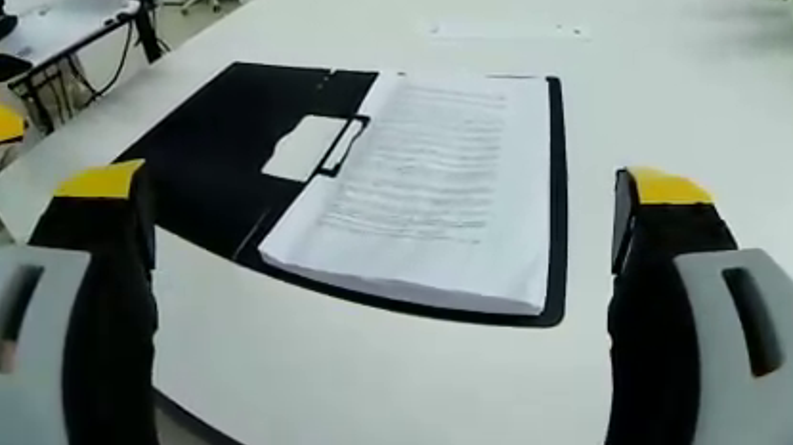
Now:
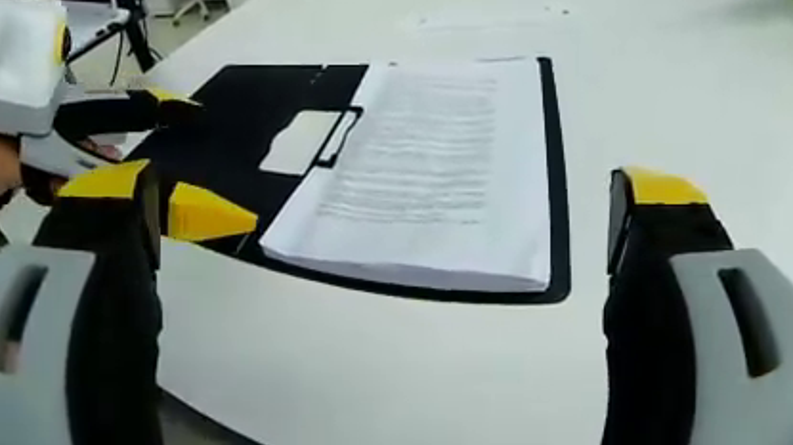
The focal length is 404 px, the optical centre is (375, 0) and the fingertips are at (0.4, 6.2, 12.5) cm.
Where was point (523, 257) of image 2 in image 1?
[521, 280]
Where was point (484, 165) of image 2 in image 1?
[488, 183]
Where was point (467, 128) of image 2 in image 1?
[473, 145]
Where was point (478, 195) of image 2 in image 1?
[480, 214]
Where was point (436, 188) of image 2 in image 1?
[439, 204]
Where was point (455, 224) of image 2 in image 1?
[456, 242]
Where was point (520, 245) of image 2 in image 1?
[519, 267]
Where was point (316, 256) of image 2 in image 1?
[315, 266]
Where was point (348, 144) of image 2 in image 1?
[353, 153]
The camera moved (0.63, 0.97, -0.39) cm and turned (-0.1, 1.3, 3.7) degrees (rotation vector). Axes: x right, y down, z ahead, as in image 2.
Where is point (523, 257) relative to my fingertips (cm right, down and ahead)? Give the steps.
Match in image 1: (521, 280)
Lens distortion: too large to triangulate
Depth by eye ≈ 21.3 cm
Right of the camera ≈ 9.7 cm
Down from the camera ≈ 16.9 cm
From the fingertips = (right, down, depth) - fingertips = (9.7, 16.9, 21.3) - (0.4, 6.2, 12.5) = (9.3, 10.7, 8.8) cm
Between the fingers? no
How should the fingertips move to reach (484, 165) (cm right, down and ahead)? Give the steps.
Match in image 1: (488, 183)
Lens distortion: too large to triangulate
Depth by eye ≈ 31.2 cm
Right of the camera ≈ 9.2 cm
Down from the camera ≈ 13.9 cm
From the fingertips = (right, down, depth) - fingertips = (9.2, 13.9, 31.2) - (0.4, 6.2, 12.5) = (8.8, 7.7, 18.7) cm
Between the fingers? no
